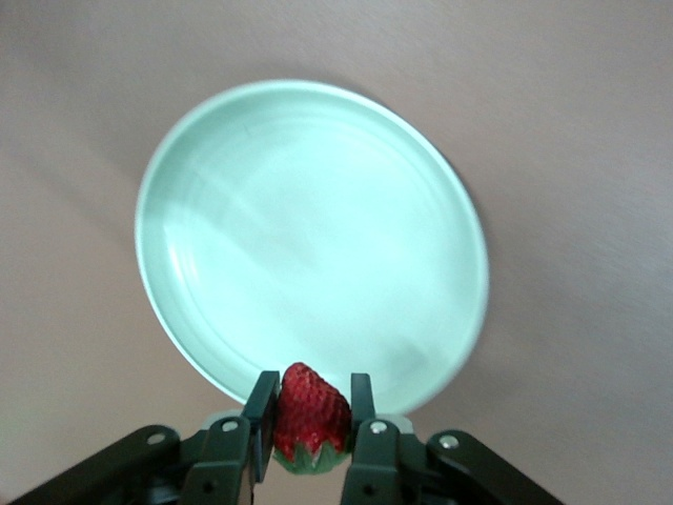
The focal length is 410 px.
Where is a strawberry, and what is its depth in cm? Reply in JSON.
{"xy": [309, 408], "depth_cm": 13.6}
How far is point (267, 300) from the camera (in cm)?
25.8
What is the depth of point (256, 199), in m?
0.24
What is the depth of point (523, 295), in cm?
22.2
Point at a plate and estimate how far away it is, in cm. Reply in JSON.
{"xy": [210, 168], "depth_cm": 23.2}
